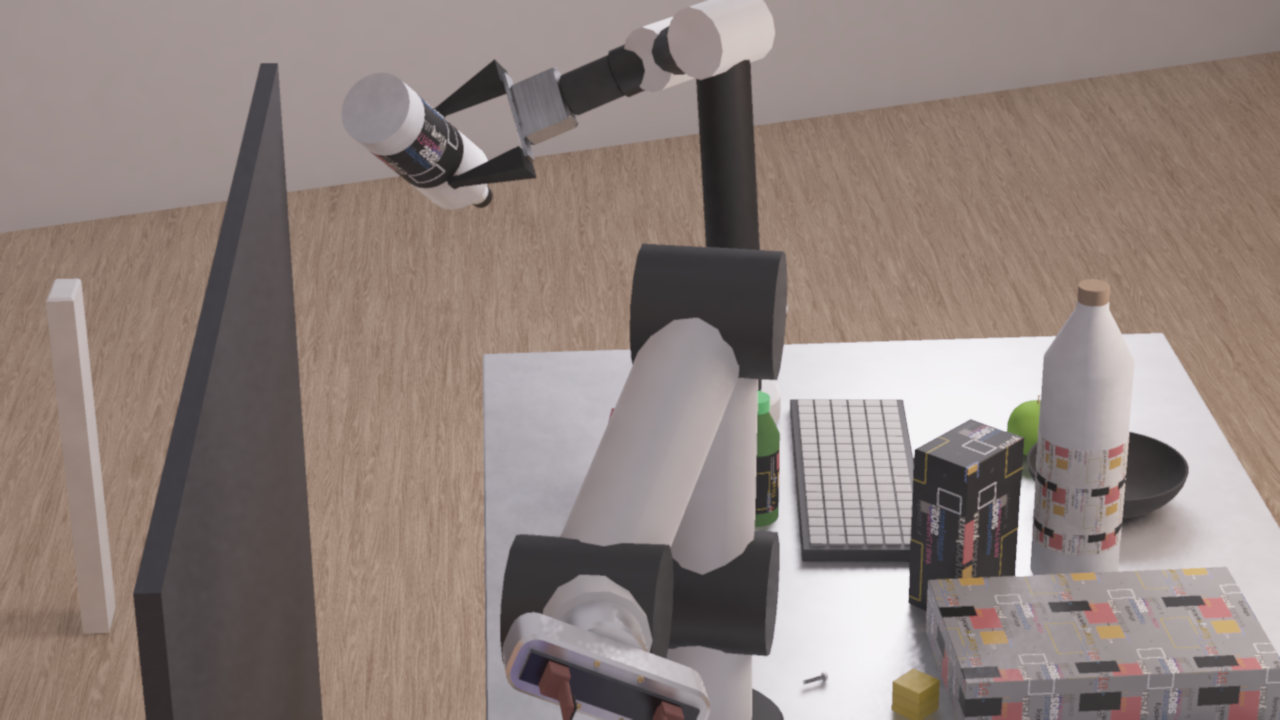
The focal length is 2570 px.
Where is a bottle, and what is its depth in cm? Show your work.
Pixel: (1082, 441)
Edges: (1074, 572), (1094, 279)
Apparent span = √((1094 - 1074)² + (572 - 279)²) = 294 px
Actual span ≈ 29.9 cm
Distance = focal length · actual span / apparent span = 2570 · 29.9 / 294 = 261.4 cm
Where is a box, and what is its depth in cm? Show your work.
Pixel: (964, 507)
Edges: (963, 577), (970, 418)
Apparent span = √((970 - 963)² + (577 - 418)²) = 159 px
Actual span ≈ 15.7 cm
Distance = focal length · actual span / apparent span = 2570 · 15.7 / 159 = 253.8 cm
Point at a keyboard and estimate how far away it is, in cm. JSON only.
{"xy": [852, 479], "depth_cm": 274.1}
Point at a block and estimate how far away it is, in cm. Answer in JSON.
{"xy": [915, 695], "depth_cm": 233.2}
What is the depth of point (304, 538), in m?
3.092
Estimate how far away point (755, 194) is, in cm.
280.3
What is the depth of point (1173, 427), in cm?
288.9
